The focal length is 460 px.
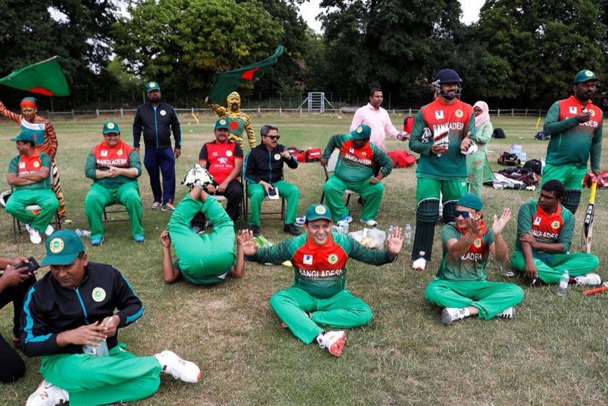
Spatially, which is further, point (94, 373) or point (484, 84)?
point (484, 84)

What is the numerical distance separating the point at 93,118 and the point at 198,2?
493 inches

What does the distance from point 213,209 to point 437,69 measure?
41.4 metres

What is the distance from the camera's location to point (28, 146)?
6.81 meters

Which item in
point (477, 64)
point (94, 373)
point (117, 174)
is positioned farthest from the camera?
point (477, 64)

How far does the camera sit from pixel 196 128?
27.2 m

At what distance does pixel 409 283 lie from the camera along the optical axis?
552 centimetres

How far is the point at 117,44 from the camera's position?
123ft

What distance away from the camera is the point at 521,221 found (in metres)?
5.51

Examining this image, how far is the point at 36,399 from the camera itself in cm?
329

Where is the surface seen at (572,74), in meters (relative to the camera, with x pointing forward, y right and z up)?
(44.06, 25.73, 12.27)

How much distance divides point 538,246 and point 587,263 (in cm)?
58

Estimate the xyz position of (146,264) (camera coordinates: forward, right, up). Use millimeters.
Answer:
(6008, -2061, -808)

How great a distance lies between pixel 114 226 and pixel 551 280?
650 centimetres

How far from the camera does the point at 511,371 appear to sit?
3.72 m

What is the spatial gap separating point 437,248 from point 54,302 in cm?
515

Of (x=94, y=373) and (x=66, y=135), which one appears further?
(x=66, y=135)

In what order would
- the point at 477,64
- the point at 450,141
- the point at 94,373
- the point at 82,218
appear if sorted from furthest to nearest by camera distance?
1. the point at 477,64
2. the point at 82,218
3. the point at 450,141
4. the point at 94,373

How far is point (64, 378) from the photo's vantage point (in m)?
3.27

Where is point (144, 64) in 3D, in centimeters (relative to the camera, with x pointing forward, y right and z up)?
(3838, -1328, 1153)

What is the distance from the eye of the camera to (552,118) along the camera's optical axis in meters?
6.06

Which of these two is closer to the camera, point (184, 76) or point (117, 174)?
point (117, 174)

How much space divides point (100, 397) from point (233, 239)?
2245 millimetres
